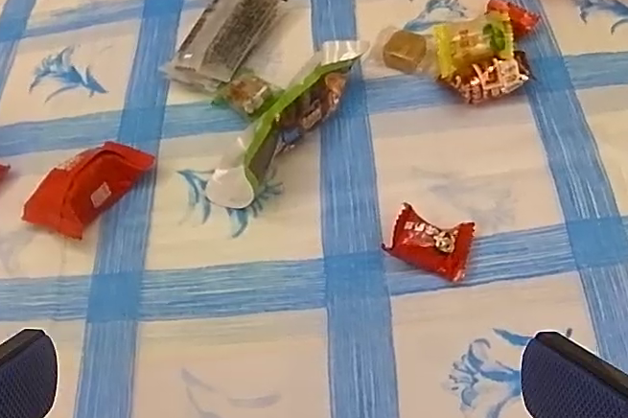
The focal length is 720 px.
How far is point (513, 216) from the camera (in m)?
0.335
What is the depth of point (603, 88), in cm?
37.3
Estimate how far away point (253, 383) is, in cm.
30.5
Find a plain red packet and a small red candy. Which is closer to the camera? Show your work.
Plain red packet: at (87, 189), depth ≈ 36.4 cm
Small red candy: at (430, 239), depth ≈ 31.5 cm
Depths: 31.5 < 36.4
Closer to the camera: small red candy
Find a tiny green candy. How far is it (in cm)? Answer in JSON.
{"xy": [250, 93], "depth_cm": 39.3}
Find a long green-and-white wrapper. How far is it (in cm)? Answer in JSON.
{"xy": [282, 127], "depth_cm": 35.8}
